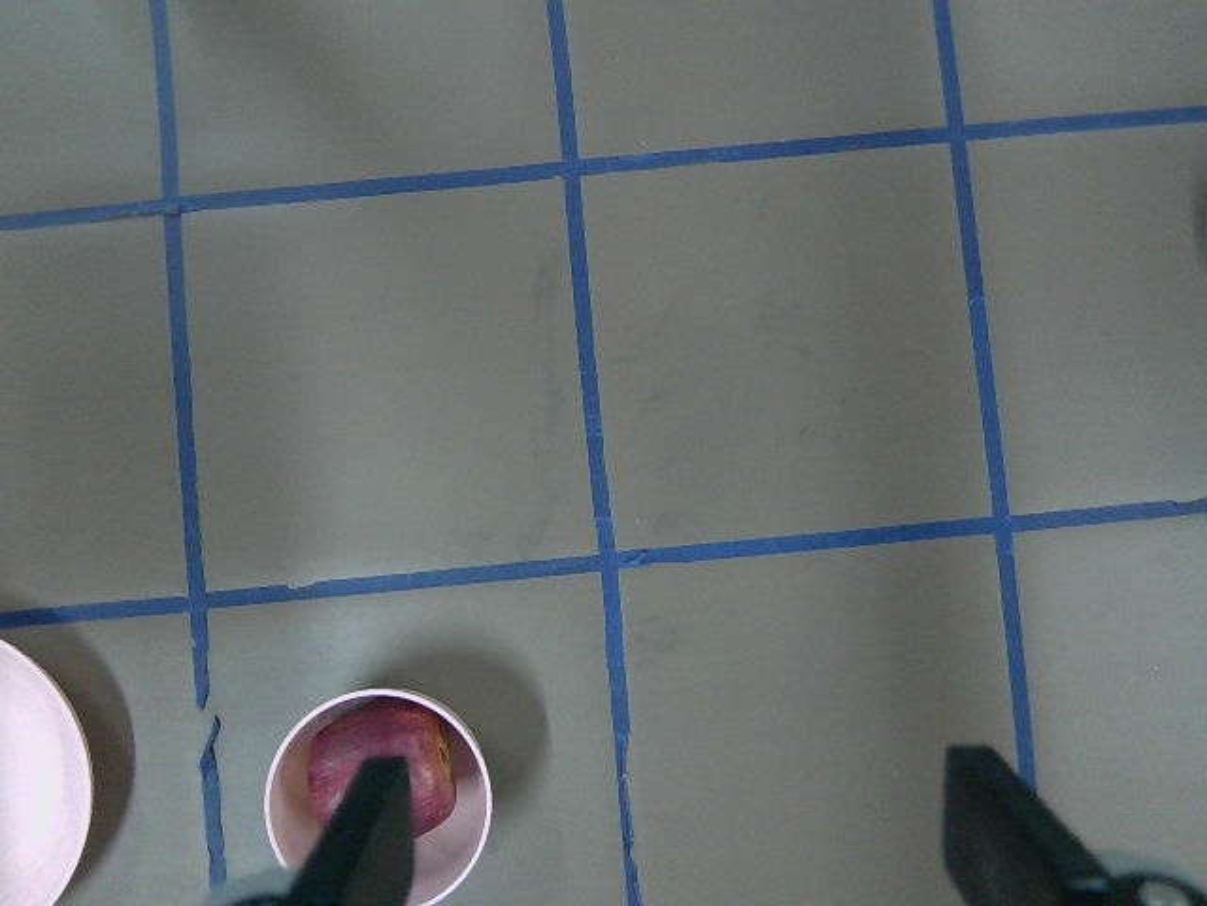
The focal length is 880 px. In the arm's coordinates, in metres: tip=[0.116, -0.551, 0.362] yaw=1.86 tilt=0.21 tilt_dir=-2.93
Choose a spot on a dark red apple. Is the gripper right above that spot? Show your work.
Dark red apple: pixel (383, 727)
Where the gripper would land: (625, 614)
Offset right in the image ≈ -0.135 m
Offset up in the image ≈ -0.056 m
Image right, in the arm's axes = (cos(yaw), sin(yaw)) = (cos(1.86), sin(1.86)) = (-0.285, 0.958)
Image up, in the arm's axes = (-sin(yaw), cos(yaw)) = (-0.958, -0.285)
Move = offset right · image right + offset up · image up = -0.135 · (-0.285, 0.958) + (-0.056) · (-0.958, -0.285) = (0.092, -0.113) m
Goal = tip + move = (0.116, -0.551) + (0.092, -0.113) = (0.208, -0.664) m
Distance to move = √(0.092² + (-0.113)²) = 0.146 m
Lined up (within 0.02 m)? 0.146 ≥ 0.02, so no
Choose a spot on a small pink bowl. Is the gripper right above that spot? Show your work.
Small pink bowl: pixel (449, 848)
Where the gripper would land: (625, 614)
Offset right in the image ≈ -0.105 m
Offset up in the image ≈ -0.132 m
Image right, in the arm's axes = (cos(yaw), sin(yaw)) = (cos(1.86), sin(1.86)) = (-0.285, 0.958)
Image up, in the arm's axes = (-sin(yaw), cos(yaw)) = (-0.958, -0.285)
Move = offset right · image right + offset up · image up = -0.105 · (-0.285, 0.958) + (-0.132) · (-0.958, -0.285) = (0.156, -0.063) m
Goal = tip + move = (0.116, -0.551) + (0.156, -0.063) = (0.272, -0.614) m
Distance to move = √(0.156² + (-0.063)²) = 0.168 m
Lined up (within 0.02 m)? 0.168 ≥ 0.02, so no
